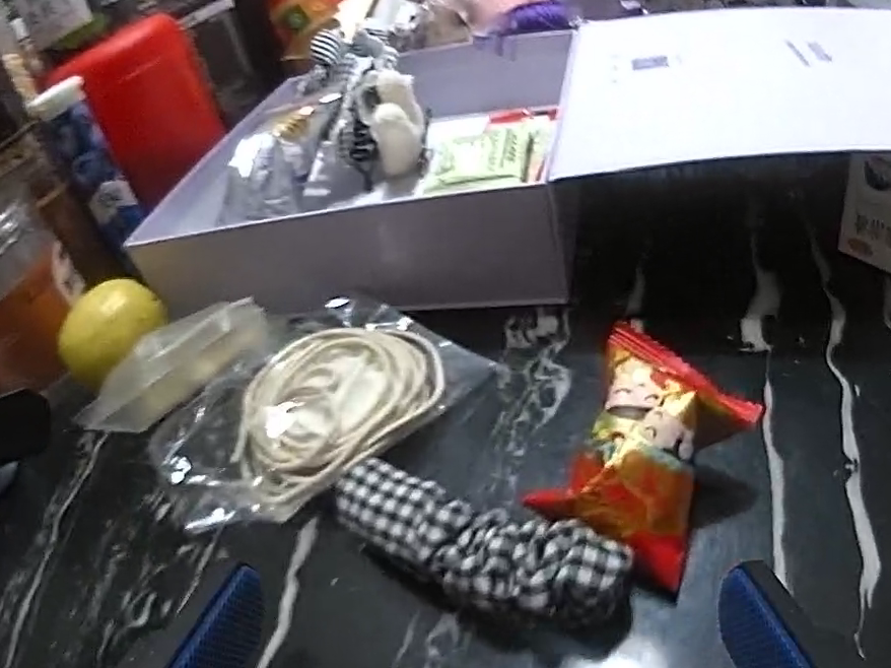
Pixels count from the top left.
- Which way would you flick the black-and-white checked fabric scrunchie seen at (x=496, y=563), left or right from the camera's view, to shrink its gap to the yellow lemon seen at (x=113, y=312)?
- left
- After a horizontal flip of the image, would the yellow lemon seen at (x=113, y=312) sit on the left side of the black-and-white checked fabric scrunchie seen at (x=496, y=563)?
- no
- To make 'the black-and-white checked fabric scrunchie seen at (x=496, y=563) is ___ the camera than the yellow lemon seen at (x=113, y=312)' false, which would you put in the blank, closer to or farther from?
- farther from
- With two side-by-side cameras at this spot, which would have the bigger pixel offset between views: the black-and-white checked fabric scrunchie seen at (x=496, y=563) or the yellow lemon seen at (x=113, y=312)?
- the black-and-white checked fabric scrunchie
